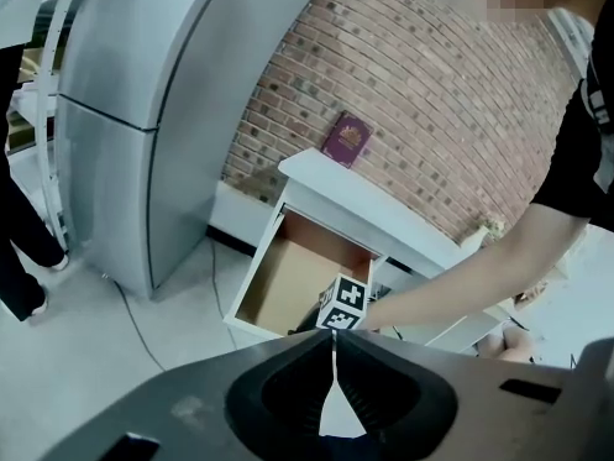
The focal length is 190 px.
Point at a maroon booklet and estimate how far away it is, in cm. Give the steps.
Position in the image: (349, 140)
Edges: (331, 130), (362, 149)
Span in the image = √((362 − 331)² + (149 − 130)²) = 36 px
Real span ≈ 16.2 cm
Distance = focal length × real span / span in the image = 190 × 16.2 / 36 = 85.5 cm
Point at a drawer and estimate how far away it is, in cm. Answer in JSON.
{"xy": [290, 276], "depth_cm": 49.9}
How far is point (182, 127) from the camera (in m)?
0.39
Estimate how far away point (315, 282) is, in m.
0.53
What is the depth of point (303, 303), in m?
0.48
